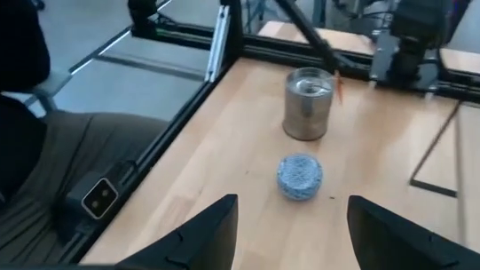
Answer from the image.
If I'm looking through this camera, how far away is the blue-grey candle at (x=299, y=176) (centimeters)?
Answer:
38cm.
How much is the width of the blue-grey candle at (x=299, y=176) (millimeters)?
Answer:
60mm.
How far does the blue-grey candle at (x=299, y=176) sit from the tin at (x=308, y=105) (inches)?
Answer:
4in.
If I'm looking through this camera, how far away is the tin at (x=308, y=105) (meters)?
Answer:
0.43m.
